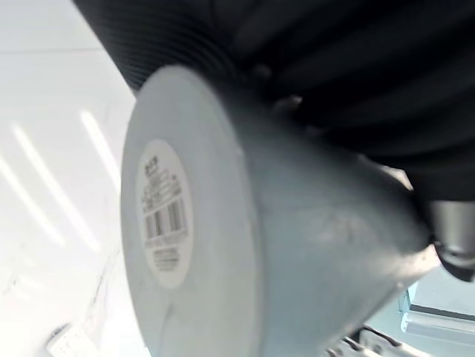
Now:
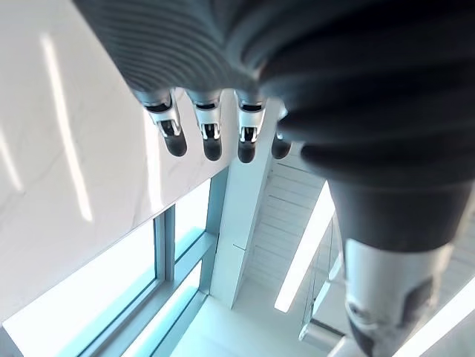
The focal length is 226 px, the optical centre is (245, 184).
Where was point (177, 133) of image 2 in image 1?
moved
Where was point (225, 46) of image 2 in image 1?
moved
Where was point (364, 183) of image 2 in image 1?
on the gripper
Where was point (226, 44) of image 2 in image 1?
moved
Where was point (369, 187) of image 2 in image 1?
on the gripper
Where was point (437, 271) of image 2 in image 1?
moved
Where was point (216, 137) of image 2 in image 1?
moved
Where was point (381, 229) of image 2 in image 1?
on the gripper
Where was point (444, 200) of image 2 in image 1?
on the gripper
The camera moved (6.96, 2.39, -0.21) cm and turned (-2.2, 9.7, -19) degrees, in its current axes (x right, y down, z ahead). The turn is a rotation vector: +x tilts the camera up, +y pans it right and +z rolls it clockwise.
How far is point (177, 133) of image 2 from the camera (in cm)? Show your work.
Match in image 1: it moved, so can't triangulate
Depth ≈ 17.0 cm
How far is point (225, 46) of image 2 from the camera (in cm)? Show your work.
Match in image 1: it moved, so can't triangulate
Depth ≈ 7.2 cm
